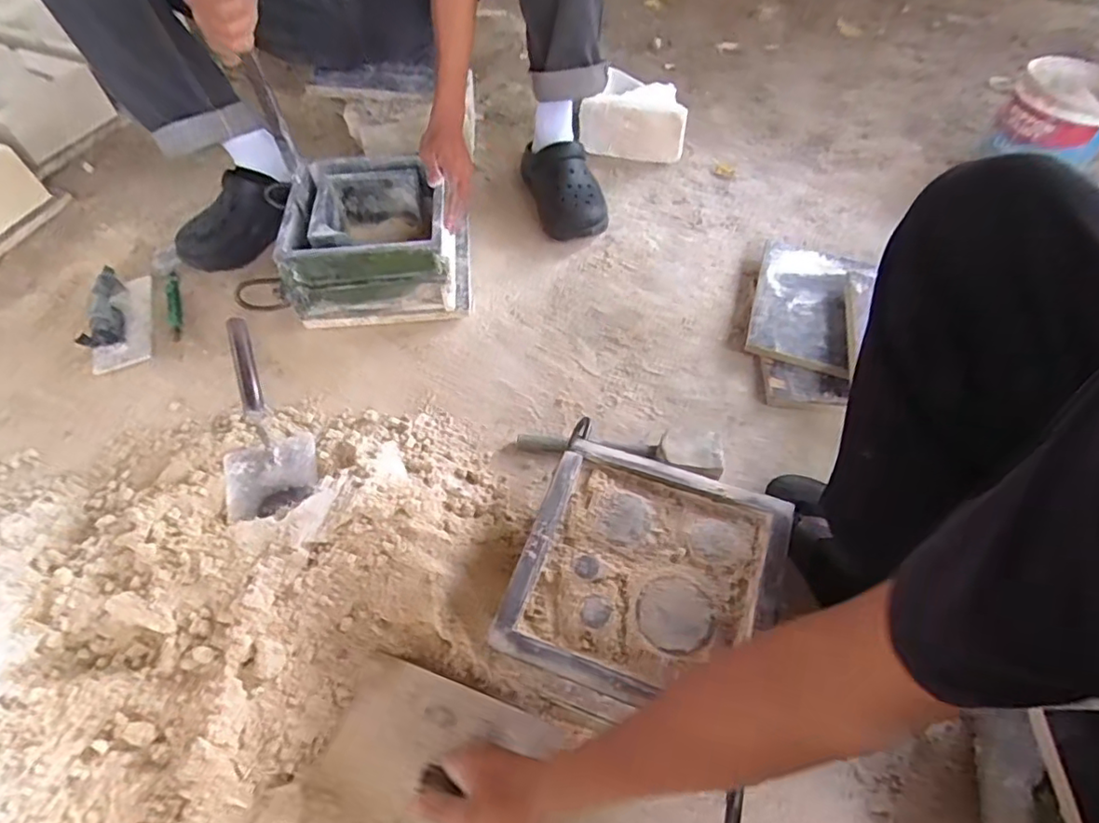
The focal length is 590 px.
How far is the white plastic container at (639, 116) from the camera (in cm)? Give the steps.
Edge pixels: (579, 115), (687, 115)
Physical size: about 20.9 cm
Size in pixels = 687 - 579 = 108 px
Distance = focal length * physical size / size in pixels = 590 * 20.9 / 108 = 114.2 cm
